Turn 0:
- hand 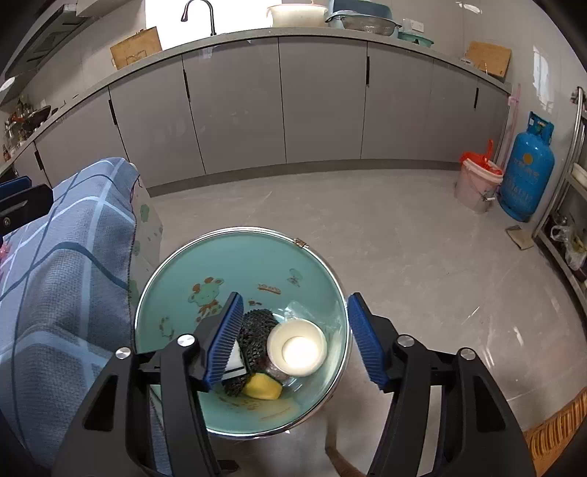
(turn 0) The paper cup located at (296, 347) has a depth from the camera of 10.3 inches.
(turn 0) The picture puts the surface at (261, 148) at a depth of 41.1 inches.
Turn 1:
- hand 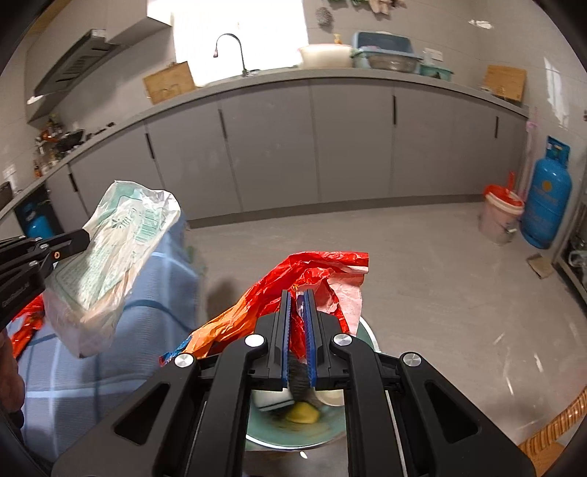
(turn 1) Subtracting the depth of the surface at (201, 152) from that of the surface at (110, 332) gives -35.5 inches.
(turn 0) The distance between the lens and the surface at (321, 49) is 28.3 inches.
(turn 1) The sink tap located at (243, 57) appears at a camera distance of 41.1 inches.
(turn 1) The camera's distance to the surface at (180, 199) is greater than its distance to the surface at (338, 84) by 12.7 inches.
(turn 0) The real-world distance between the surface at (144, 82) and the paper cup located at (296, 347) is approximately 46.4 inches.
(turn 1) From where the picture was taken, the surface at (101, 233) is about 5.5 inches away.
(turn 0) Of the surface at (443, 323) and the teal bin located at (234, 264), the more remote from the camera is the surface at (443, 323).
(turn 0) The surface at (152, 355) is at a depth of 2.6 inches.
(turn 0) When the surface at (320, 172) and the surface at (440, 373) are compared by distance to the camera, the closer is the surface at (440, 373).
